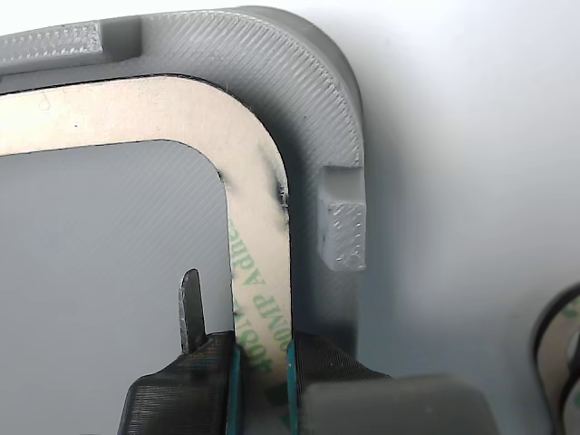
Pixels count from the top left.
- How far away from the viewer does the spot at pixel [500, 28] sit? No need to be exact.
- 0.15 m
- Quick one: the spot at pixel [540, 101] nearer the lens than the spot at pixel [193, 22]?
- no
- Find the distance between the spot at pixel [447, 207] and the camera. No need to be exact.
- 0.17 m
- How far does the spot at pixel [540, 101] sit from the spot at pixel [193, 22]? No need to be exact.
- 0.10 m
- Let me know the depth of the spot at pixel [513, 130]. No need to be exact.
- 0.16 m
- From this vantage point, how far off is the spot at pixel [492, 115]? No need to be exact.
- 0.16 m
